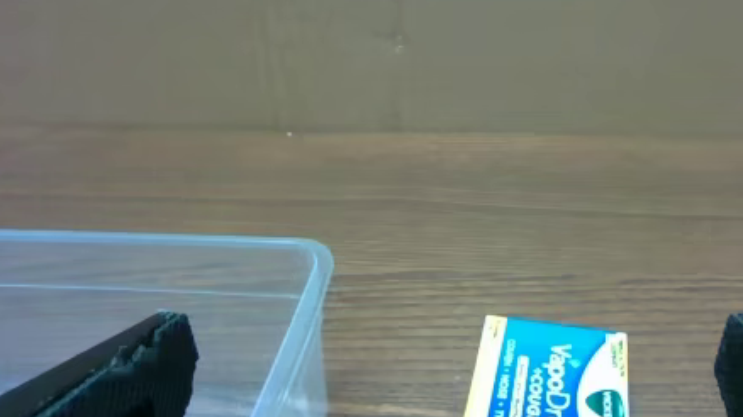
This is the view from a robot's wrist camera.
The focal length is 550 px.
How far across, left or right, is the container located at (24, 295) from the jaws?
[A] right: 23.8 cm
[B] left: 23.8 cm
[B] left: 23.8 cm
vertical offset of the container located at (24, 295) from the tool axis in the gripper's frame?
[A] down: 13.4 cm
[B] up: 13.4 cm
[A] down: 13.4 cm
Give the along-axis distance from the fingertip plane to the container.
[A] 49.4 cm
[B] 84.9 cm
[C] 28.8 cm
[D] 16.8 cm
[D] 16.8 cm
